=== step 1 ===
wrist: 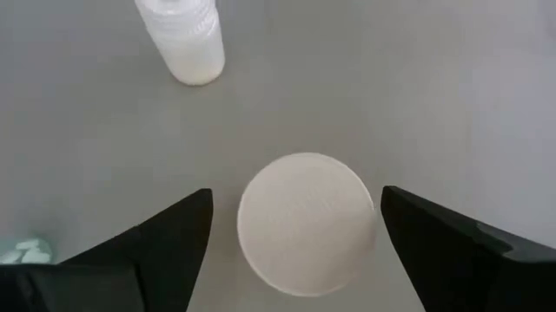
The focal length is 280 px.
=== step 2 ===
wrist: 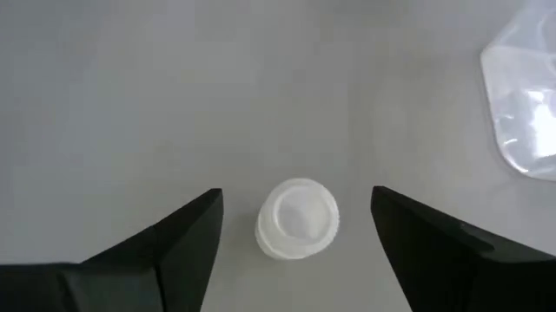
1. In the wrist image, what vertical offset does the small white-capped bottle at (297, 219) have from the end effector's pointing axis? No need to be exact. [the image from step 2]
down: 3 millimetres
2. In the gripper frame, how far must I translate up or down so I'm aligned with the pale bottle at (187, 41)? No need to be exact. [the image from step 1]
up: 58 millimetres
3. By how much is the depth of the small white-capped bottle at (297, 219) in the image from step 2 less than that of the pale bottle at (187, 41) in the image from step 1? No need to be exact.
24 millimetres
